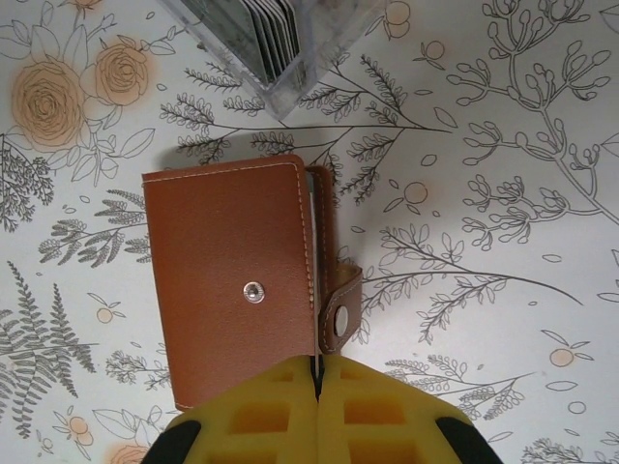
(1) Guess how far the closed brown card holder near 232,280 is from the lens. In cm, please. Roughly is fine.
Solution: roughly 15 cm
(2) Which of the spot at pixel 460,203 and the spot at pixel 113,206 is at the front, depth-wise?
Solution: the spot at pixel 460,203
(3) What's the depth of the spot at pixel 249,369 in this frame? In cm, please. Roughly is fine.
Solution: roughly 16 cm
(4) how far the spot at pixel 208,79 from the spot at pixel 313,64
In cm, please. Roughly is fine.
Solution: roughly 5 cm
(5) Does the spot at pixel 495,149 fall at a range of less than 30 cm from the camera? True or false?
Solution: true
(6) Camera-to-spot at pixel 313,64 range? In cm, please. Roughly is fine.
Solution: roughly 15 cm
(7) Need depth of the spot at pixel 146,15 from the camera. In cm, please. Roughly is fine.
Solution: roughly 16 cm
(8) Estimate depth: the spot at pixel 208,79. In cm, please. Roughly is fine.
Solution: roughly 16 cm
